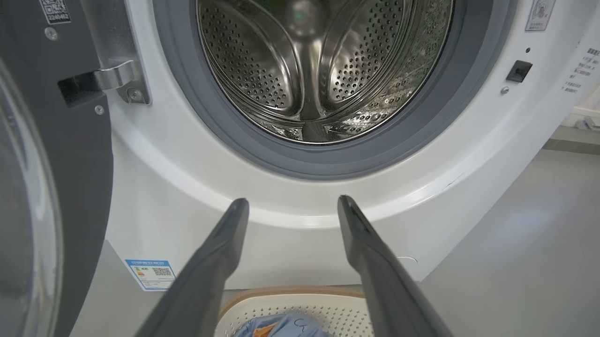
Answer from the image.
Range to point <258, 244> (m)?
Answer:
0.347
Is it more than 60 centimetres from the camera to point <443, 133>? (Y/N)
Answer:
N.
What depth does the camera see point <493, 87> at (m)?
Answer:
0.244
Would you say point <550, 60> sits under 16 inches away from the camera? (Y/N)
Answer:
Y.
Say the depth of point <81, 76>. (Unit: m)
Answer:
0.154
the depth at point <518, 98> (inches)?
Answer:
9.9
